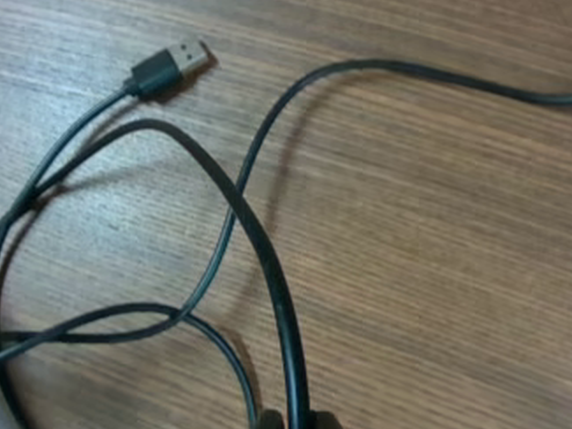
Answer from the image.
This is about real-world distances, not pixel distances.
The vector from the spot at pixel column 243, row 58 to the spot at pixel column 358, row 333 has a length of 116 millimeters.
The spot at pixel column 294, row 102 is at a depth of 223 millimeters.
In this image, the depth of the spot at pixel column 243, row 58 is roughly 229 millimeters.
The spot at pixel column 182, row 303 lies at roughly 220 millimeters from the camera.
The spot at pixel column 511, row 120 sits 207 millimeters from the camera.
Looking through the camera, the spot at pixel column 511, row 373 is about 196 millimeters away.
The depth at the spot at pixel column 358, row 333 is 207 millimeters.
